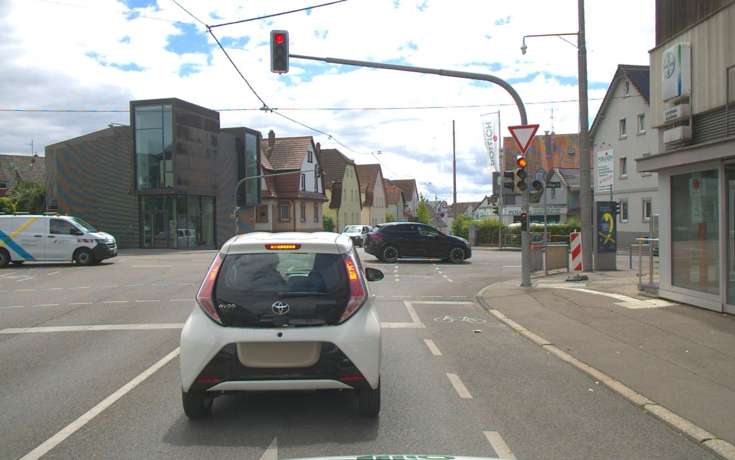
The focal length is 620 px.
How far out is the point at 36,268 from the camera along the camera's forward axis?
2438cm

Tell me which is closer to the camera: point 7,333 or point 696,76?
point 7,333

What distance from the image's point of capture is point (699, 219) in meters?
10.6

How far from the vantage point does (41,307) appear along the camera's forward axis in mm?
12938

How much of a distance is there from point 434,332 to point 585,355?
2.35 m

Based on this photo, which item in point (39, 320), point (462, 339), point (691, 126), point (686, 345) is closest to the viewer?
point (686, 345)

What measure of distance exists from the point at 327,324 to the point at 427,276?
1549 centimetres

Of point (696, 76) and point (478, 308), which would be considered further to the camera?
point (478, 308)

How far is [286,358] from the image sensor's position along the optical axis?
181 inches

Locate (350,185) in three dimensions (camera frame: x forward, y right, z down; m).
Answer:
(79.11, -3.00, -4.99)

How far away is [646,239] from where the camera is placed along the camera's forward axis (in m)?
12.6

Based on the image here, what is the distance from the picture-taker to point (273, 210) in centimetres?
6156

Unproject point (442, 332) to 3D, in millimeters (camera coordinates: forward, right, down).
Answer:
(9347, 1044, 1533)

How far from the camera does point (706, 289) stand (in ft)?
33.9

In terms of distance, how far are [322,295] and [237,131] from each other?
48746mm

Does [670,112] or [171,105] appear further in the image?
[171,105]

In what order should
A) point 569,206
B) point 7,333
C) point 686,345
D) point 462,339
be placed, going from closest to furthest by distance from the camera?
point 686,345 < point 462,339 < point 7,333 < point 569,206

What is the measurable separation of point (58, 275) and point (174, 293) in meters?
8.49

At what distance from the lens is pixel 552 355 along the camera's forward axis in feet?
25.3

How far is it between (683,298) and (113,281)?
1531cm

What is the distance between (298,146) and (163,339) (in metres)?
57.3

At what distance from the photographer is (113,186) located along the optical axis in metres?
43.8

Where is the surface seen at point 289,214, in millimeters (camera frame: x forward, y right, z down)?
(62201, -8484, -1080)
